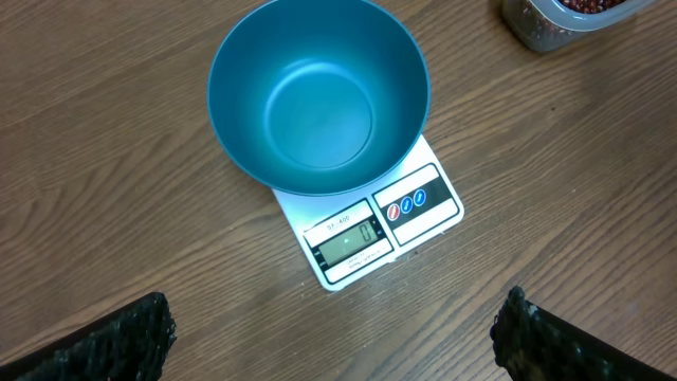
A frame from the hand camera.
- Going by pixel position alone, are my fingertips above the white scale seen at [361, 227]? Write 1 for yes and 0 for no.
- 0.
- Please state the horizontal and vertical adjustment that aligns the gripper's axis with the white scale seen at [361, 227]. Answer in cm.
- The in-plane displacement from the gripper axis to the white scale seen at [361, 227] amounts to 2.0 cm right and 9.7 cm down.
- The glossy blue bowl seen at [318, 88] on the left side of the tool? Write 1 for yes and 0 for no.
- 1
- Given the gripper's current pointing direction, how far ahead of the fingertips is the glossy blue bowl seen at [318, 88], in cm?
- It's 26.8 cm.
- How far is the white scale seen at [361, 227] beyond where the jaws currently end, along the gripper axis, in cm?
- It's 20.1 cm.
